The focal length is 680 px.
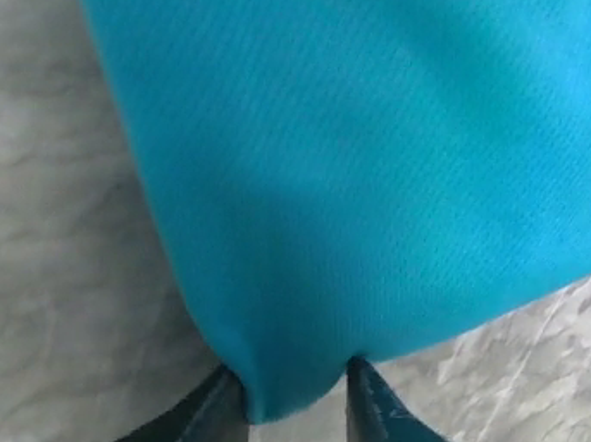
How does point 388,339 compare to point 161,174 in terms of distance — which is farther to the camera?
point 388,339

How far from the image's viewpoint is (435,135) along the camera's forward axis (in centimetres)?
12.8

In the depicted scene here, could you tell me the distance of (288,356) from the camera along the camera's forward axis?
0.14m

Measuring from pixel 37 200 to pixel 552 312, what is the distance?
0.472 ft

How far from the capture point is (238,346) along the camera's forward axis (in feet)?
0.43

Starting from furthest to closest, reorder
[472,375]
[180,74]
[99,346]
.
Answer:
[472,375]
[99,346]
[180,74]

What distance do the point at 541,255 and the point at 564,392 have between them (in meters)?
0.09

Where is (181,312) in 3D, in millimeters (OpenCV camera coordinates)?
(-23, 19, 139)

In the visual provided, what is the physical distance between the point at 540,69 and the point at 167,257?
0.08 m

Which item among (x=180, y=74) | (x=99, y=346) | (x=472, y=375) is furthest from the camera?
(x=472, y=375)

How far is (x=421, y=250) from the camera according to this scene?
134mm

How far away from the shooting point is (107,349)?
0.14m

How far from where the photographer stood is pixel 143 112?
114 mm

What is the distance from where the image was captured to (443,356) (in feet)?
0.59

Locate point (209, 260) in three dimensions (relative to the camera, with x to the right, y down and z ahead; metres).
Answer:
(-0.016, 0.007, 0.125)

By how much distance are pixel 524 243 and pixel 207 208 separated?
0.07 m

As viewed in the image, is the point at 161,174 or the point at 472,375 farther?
the point at 472,375

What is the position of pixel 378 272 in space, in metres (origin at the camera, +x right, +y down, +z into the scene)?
(0.016, 0.010, 0.133)

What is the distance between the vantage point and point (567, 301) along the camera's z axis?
7.66 inches

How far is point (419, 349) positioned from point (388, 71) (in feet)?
0.27

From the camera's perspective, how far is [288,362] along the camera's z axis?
0.14 metres

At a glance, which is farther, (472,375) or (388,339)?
(472,375)
